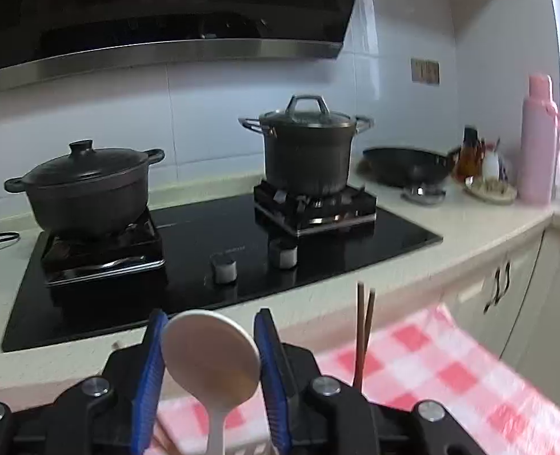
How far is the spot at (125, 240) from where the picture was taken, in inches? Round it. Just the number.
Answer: 22
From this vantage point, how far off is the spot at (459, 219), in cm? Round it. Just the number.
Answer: 78
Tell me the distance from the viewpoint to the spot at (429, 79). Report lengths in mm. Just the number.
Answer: 1226
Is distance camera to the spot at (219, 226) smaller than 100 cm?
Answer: Yep.
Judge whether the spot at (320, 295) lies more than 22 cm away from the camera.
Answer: Yep.
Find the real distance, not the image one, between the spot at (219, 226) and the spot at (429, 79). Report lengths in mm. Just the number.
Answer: 1060
